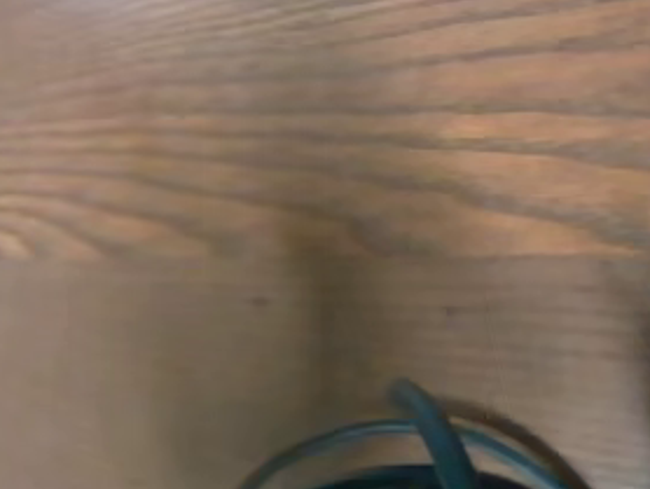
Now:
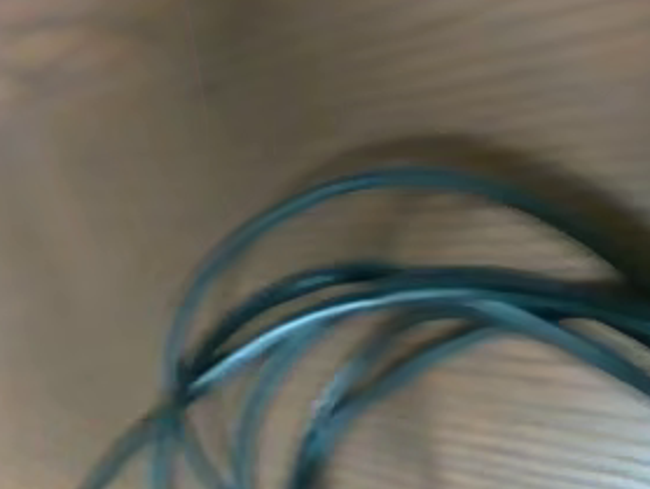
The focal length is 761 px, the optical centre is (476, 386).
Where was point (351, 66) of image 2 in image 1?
[391, 329]
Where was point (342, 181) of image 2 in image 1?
[369, 416]
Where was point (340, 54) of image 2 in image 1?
[383, 317]
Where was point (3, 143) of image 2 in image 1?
[73, 297]
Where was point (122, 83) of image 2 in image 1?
[194, 281]
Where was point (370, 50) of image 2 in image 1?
[408, 321]
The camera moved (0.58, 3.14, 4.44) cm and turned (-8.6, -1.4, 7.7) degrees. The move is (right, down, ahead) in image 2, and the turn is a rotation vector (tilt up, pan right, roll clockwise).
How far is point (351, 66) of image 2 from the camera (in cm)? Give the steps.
Match in image 1: (391, 329)
Lens distortion: small
Corrected for the turn = (391, 329) rotated by (8.6, 1.4, -7.7) degrees = (393, 224)
Disparity in y = 224 - 66 = 158 px
Pixels from centre = 224 - 386 = -162 px
Depth = (focal length * move down - pixels from centre * move ahead) / disparity = (761 * 3.14 - (-162) * 4.44) / 158 = (2389.54 - (-719.28)) / 158 = 3108.82 / 158 = 19.7 cm
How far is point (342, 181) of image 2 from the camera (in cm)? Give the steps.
Match in image 1: (369, 416)
Lens distortion: small
Corrected for the turn = (369, 416) rotated by (8.6, 1.4, -7.7) degrees = (385, 315)
Disparity in y = 315 - 181 = 134 px
Pixels from centre = 315 - 386 = -71 px
Depth = (focal length * move down - pixels from centre * move ahead) / disparity = (761 * 3.14 - (-71) * 4.44) / 134 = (2389.54 - (-315.24)) / 134 = 2704.78 / 134 = 20.2 cm
